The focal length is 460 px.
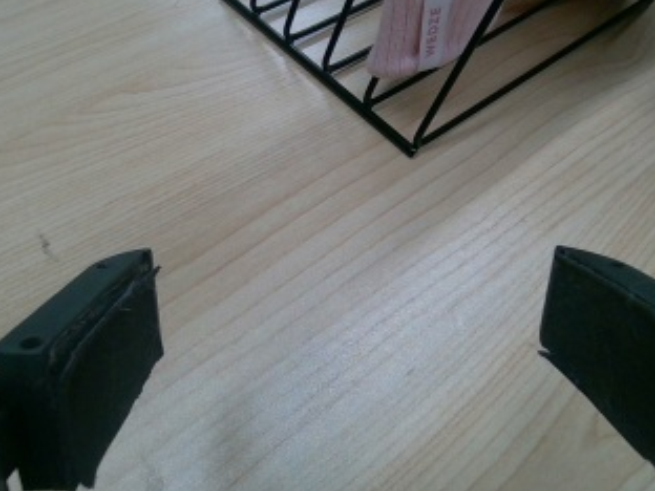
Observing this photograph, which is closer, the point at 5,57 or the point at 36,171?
the point at 36,171

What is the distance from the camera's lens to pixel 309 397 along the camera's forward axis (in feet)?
0.486

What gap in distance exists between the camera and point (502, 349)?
0.158 metres

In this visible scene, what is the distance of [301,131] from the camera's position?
0.208 m

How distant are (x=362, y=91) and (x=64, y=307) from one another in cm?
18.3

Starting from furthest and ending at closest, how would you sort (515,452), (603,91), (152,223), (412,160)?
(603,91)
(412,160)
(152,223)
(515,452)

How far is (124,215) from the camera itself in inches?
7.16

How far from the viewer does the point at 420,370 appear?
15.4cm

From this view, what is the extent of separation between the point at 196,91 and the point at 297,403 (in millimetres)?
156

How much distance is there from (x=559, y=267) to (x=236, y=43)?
0.215 metres

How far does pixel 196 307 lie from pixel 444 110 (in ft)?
0.473

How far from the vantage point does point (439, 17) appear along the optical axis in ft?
0.575

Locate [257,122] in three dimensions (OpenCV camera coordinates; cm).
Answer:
(-3.3, -5.7, 20.9)

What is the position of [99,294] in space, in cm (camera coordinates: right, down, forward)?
(-3.9, 0.8, 7.5)

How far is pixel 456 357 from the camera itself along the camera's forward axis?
0.513ft

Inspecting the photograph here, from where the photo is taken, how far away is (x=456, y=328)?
0.531ft

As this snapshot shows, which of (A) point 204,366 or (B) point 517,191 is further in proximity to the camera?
(B) point 517,191

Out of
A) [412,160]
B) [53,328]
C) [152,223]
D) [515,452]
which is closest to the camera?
[53,328]

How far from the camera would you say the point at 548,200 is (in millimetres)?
192

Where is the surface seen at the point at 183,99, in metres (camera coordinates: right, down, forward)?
(-0.070, -0.071, 0.216)

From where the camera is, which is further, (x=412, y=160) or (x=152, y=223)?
(x=412, y=160)

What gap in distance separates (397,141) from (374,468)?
131mm

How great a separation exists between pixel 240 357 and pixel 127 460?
4.6cm
